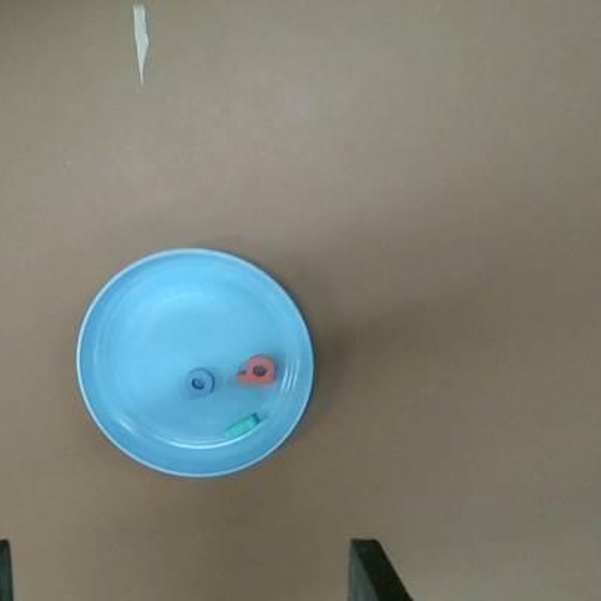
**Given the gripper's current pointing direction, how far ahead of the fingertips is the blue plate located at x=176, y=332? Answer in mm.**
The forward distance from the fingertips along the tool axis to the blue plate located at x=176, y=332 is 331 mm.

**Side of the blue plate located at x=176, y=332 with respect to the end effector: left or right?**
The side of the gripper that the blue plate located at x=176, y=332 is on is the left.

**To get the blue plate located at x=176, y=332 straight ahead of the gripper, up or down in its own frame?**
In the end effector's frame, pointing straight at the blue plate located at x=176, y=332 requires the gripper to move up.

